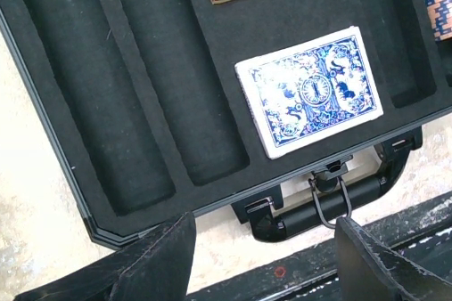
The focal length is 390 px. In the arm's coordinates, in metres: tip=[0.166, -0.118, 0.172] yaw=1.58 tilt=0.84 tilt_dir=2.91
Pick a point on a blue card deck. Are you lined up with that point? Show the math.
Blue card deck: at (308, 87)
Spot straight below the gripper: (228, 190)
Offset right in the picture ≈ 0.053 m
Offset up in the picture ≈ 0.070 m
Picture right, in the arm's axes = (cos(yaw), sin(yaw)) = (cos(1.58), sin(1.58)) = (-0.009, 1.000)
Picture up, in the arm's axes = (-sin(yaw), cos(yaw)) = (-1.000, -0.009)
Move = offset right * picture right + offset up * picture up = 0.053 * (-0.009, 1.000) + 0.070 * (-1.000, -0.009) = (-0.070, 0.052) m
Target = tip + move = (0.166, -0.118) + (-0.070, 0.052) = (0.096, -0.066) m
Length of the move = sqrt((-0.070)^2 + 0.052^2) = 0.087 m
Lined up (within 0.02 m)? 0.087 >= 0.02, so no
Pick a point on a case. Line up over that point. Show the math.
Case: at (127, 47)
Spot straight below the gripper: (228, 190)
Offset right in the picture ≈ -0.063 m
Offset up in the picture ≈ 0.090 m
Picture right, in the arm's axes = (cos(yaw), sin(yaw)) = (cos(1.58), sin(1.58)) = (-0.009, 1.000)
Picture up, in the arm's axes = (-sin(yaw), cos(yaw)) = (-1.000, -0.009)
Move = offset right * picture right + offset up * picture up = -0.063 * (-0.009, 1.000) + 0.090 * (-1.000, -0.009) = (-0.089, -0.064) m
Target = tip + move = (0.166, -0.118) + (-0.089, -0.064) = (0.077, -0.182) m
Length of the move = sqrt((-0.089)^2 + (-0.064)^2) = 0.110 m
Lined up before the move (within 0.02 m)? 0.110 >= 0.02, so no
